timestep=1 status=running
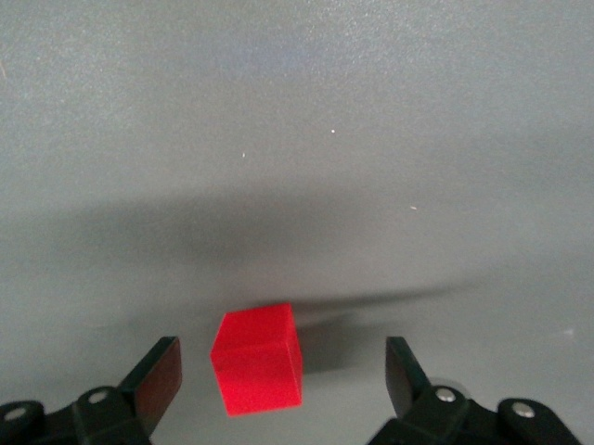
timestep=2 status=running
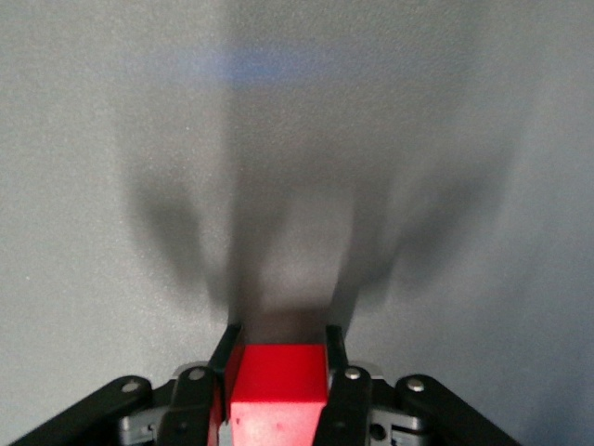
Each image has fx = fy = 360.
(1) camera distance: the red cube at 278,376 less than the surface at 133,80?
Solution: no
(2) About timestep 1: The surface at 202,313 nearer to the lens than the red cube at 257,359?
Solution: no
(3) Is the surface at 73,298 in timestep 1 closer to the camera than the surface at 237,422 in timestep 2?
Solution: no
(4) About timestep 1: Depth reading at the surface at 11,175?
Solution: 165 millimeters
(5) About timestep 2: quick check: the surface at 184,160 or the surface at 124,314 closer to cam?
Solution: the surface at 184,160
